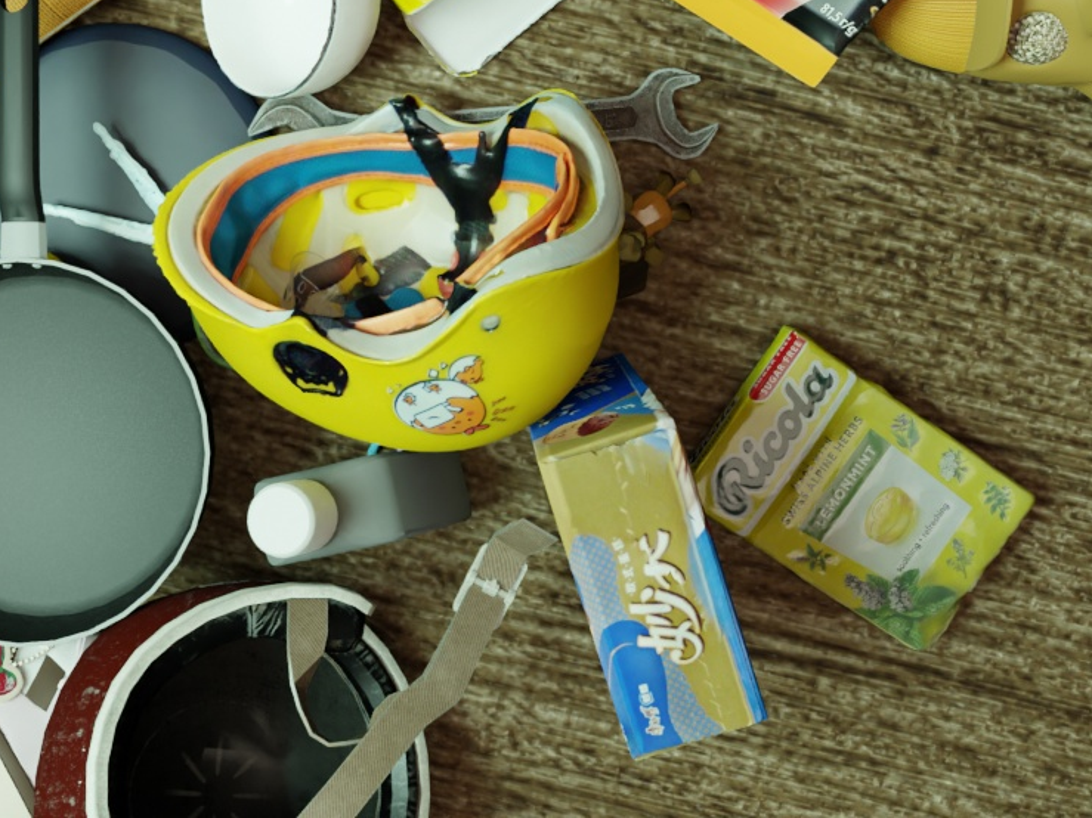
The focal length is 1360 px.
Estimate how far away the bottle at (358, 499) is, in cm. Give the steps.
Endpoints: (249, 533), (463, 472)
Physical span: about 12.0 cm
Apparent span = sqrt((463 - 249)^2 + (533 - 472)^2) = 223 px
Distance from the camera = focal length * physical span / apparent span = 1360 * 12.0 / 223 = 73.2 cm
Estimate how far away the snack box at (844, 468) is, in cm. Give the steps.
Endpoints: (728, 407), (979, 577)
Physical span: about 17.9 cm
Apparent span = sqrt((979 - 728)^2 + (577 - 407)^2) = 303 px
Distance from the camera = focal length * physical span / apparent span = 1360 * 17.9 / 303 = 80.3 cm
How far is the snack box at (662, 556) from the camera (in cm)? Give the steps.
Endpoints: (585, 374), (698, 739)
Physical span: about 20.5 cm
Apparent span = sqrt((698 - 585)^2 + (739 - 374)^2) = 382 px
Distance from the camera = focal length * physical span / apparent span = 1360 * 20.5 / 382 = 73.0 cm
